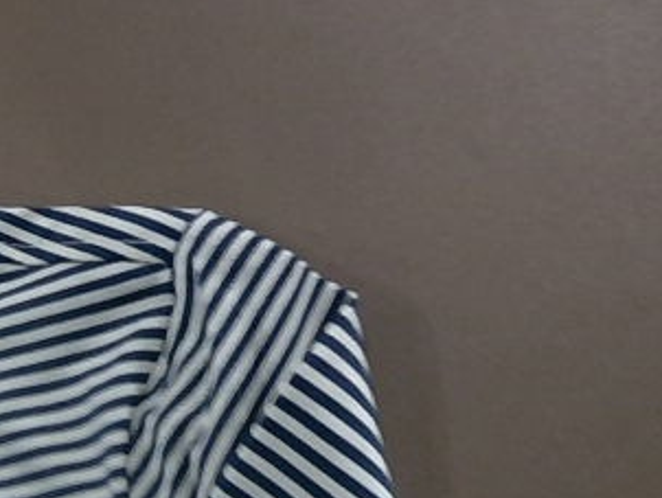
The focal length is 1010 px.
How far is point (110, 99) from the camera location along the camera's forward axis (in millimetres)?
306

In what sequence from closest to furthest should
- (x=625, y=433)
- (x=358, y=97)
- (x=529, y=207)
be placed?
(x=625, y=433)
(x=529, y=207)
(x=358, y=97)

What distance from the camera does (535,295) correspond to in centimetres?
25.6

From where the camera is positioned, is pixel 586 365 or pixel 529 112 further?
pixel 529 112

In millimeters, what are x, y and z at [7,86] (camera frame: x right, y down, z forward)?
(-102, -51, 318)

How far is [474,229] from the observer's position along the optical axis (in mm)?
265

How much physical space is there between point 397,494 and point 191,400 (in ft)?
0.19

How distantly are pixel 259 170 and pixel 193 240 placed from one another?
1.17 inches

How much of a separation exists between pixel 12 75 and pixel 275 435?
0.15m

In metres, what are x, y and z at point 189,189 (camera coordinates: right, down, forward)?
(-0.041, -0.017, 0.291)

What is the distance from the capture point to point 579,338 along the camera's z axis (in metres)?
0.25

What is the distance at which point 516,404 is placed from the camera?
250 mm

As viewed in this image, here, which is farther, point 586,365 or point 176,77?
point 176,77

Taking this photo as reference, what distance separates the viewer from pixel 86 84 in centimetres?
31.0

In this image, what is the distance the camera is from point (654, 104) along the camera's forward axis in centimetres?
26.1

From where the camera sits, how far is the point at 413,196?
0.891 feet

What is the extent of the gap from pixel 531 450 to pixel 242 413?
72 mm

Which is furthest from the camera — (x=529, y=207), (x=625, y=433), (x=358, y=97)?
(x=358, y=97)

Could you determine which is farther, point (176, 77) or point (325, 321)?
point (176, 77)

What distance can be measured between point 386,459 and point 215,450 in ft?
0.14

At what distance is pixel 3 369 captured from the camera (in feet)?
0.94

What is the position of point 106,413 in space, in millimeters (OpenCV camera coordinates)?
(-61, 45, 271)

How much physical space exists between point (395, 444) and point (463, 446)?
0.056 ft
